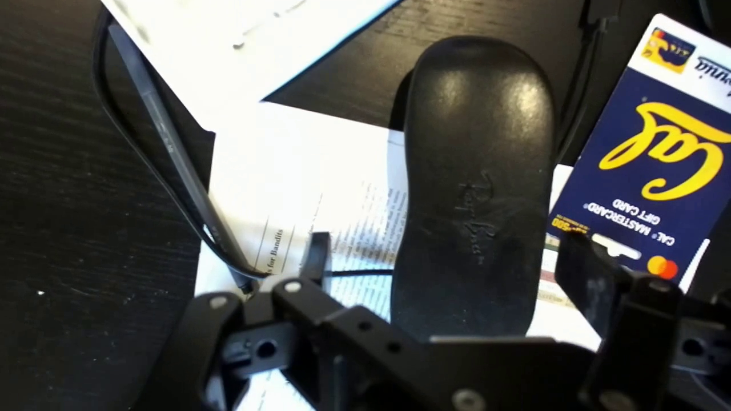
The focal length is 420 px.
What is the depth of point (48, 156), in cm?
23.1
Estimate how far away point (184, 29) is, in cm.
21.6
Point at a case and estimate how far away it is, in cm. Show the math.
Pixel: (474, 188)
Endpoints: (407, 185), (548, 195)
Span in the image = sqrt((548 - 407)^2 + (195 - 185)^2) = 141 px
Physical span: about 6.4 cm
Depth = focal length * physical span / span in the image = 420 * 6.4 / 141 = 19.1 cm
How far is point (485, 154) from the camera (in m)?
0.192
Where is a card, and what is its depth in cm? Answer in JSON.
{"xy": [657, 148], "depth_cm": 23.8}
